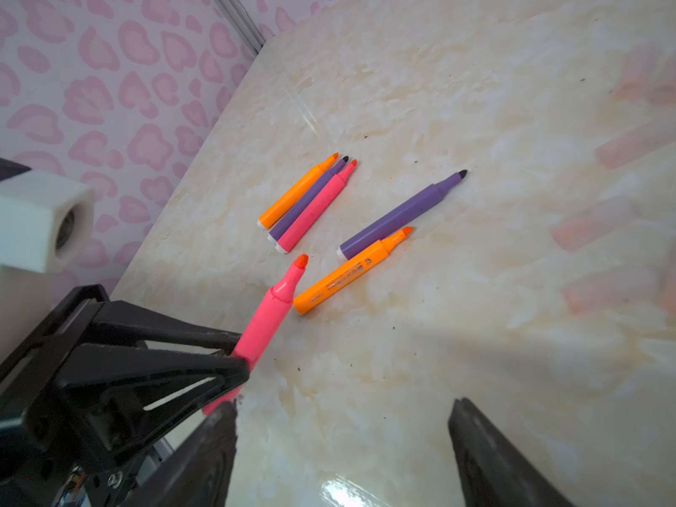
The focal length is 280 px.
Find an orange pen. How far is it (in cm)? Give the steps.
Pixel: (350, 271)
Edge pixels: (296, 309), (412, 228)
Span in pixels = √((412 − 296)² + (309 − 228)²) = 141 px
Real span ≈ 11.9 cm
Depth = focal length × real span ÷ span in pixels = 280 × 11.9 ÷ 141 = 23.6 cm
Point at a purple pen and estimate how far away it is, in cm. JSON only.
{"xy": [403, 210], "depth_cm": 23.7}
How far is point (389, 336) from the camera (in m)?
0.208
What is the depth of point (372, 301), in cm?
22.8
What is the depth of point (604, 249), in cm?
16.3
